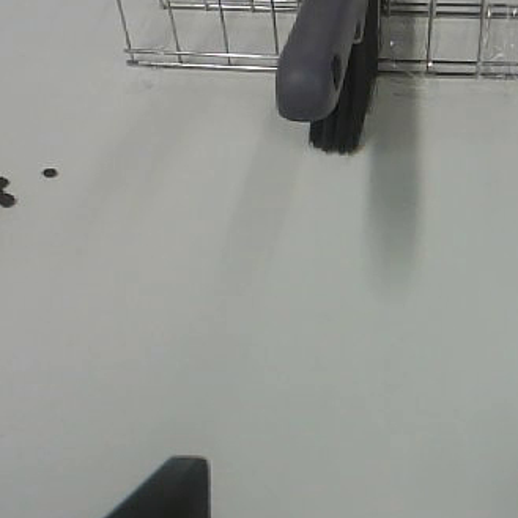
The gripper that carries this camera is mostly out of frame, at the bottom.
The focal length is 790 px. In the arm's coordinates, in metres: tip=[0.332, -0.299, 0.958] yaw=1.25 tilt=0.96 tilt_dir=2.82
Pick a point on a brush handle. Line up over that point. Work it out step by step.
Brush handle: at (331, 14)
Going straight down, the gripper lands: below the image
Gap right in the image ~ -0.010 m
Gap up in the image ~ 0.280 m
Image right, in the arm's axes = (cos(yaw), sin(yaw)) = (cos(1.25), sin(1.25)) = (0.315, 0.949)
Image up, in the arm's axes = (-sin(yaw), cos(yaw)) = (-0.949, 0.315)
Move = gap right * image right + gap up * image up = -0.010 * (0.315, 0.949) + 0.280 * (-0.949, 0.315) = (-0.269, 0.079) m
Target = tip + move = (0.332, -0.299) + (-0.269, 0.079) = (0.063, -0.220) m
Distance to move = sqrt((-0.269)**2 + 0.079**2) = 0.280 m
Lined up already (within 0.02 m)? 0.280 >= 0.02, so no
